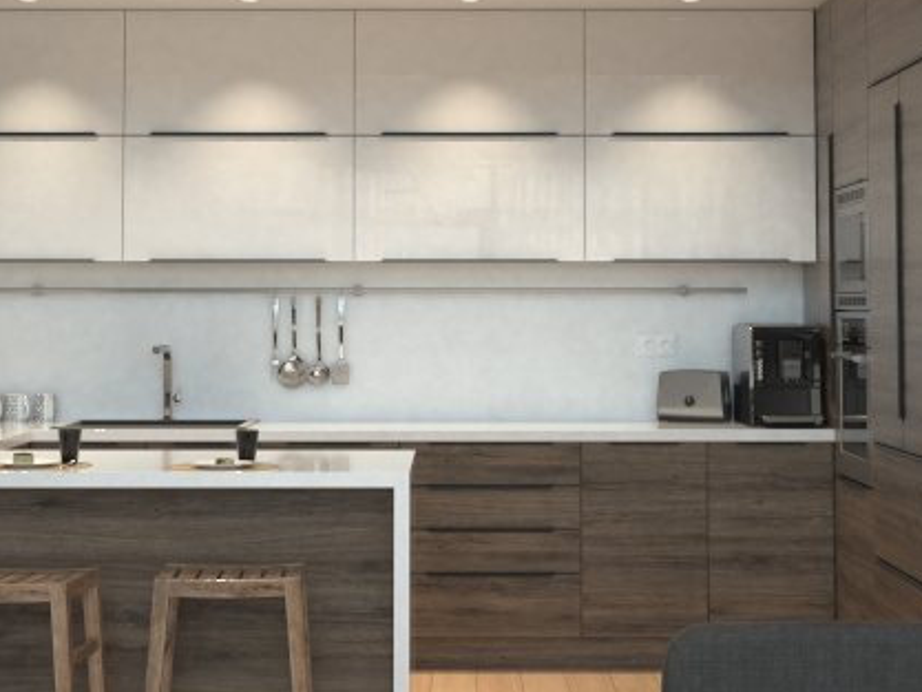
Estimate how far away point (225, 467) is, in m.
5.337
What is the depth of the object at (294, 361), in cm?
754.8
